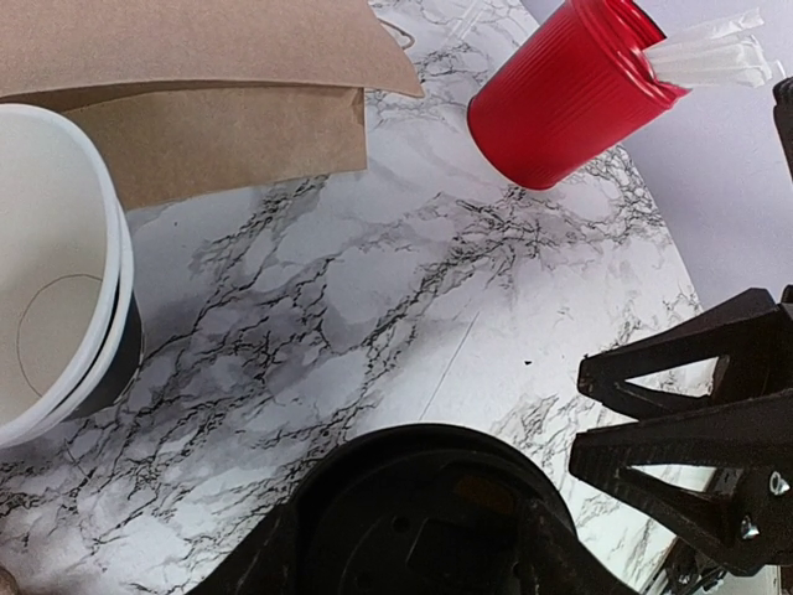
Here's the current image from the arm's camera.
| the ribbed red cylinder near (579, 87) in-plane gripper correction | 4 inches to the right, 5 inches up. |
| remaining stroke from the fingertips to the ribbed red cylinder near (579, 87) | 8 inches. |
